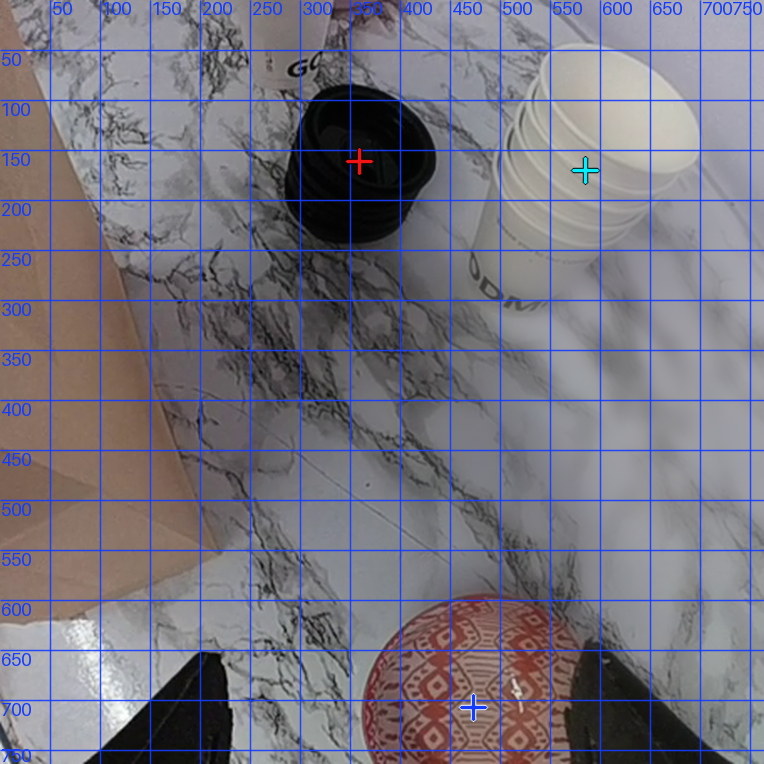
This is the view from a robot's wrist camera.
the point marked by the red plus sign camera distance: 34 cm
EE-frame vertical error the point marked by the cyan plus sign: up 7 cm
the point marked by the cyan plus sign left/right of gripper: right
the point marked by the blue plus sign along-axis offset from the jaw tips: 12 cm
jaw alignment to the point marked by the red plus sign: left 2 cm, up 7 cm
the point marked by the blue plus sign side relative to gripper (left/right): right
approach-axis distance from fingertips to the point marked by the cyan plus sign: 20 cm
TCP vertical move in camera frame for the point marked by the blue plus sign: down
